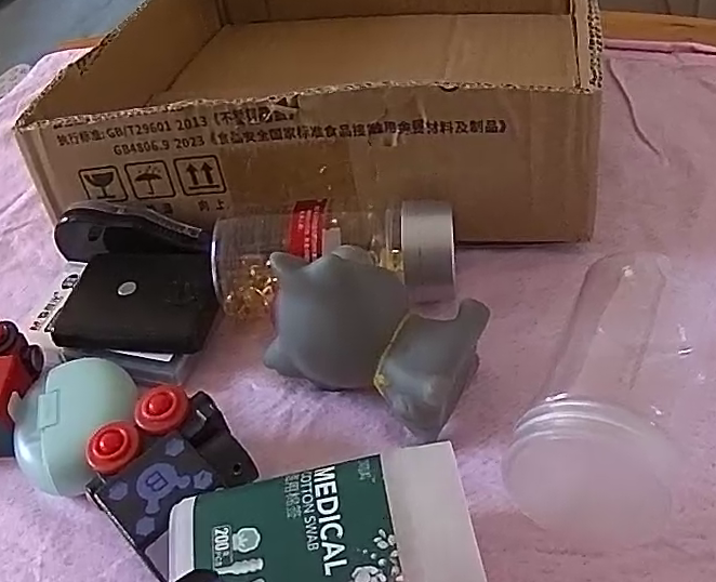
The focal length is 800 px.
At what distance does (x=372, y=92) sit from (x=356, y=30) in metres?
0.231

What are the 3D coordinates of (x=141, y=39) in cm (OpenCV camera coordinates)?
(-12.8, -14.6, 44.2)

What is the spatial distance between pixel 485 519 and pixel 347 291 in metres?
0.085

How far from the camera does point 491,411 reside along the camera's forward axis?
10.97 inches

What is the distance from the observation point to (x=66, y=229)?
1.154 ft

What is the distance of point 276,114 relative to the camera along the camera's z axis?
31.2cm

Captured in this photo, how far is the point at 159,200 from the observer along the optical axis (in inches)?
13.81

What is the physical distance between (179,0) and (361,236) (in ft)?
0.887

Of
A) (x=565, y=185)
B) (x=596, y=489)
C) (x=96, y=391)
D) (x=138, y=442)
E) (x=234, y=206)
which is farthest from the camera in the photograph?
(x=234, y=206)

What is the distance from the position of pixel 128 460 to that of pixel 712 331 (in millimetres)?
219

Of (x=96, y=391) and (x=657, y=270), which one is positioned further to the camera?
(x=657, y=270)

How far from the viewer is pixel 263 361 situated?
0.312m

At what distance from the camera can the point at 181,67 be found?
494 millimetres

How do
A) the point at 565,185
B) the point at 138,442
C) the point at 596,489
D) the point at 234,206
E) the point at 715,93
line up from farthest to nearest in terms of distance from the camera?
1. the point at 715,93
2. the point at 234,206
3. the point at 565,185
4. the point at 138,442
5. the point at 596,489

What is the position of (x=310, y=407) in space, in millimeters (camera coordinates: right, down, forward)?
(-17, 42, 290)

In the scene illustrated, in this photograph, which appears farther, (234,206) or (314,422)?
(234,206)

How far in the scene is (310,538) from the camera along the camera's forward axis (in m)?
0.202

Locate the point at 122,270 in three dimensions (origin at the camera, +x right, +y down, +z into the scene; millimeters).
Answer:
(-101, -10, 338)

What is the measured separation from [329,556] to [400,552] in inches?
0.73

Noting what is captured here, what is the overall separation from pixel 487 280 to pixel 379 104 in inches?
3.35

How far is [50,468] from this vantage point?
26.4 cm

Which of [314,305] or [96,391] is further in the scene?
[96,391]

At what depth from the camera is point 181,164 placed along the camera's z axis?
13.20 inches
